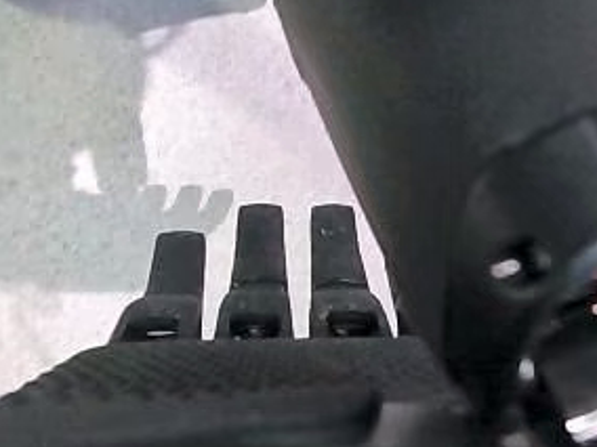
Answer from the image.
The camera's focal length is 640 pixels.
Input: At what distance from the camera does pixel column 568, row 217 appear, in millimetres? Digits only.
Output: 44
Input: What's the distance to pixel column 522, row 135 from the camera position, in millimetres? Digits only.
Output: 45
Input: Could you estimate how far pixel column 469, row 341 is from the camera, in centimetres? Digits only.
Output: 5.2
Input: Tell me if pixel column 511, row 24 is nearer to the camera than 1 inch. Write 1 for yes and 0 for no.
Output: 0
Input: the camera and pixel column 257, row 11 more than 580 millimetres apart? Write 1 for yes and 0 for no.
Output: 0
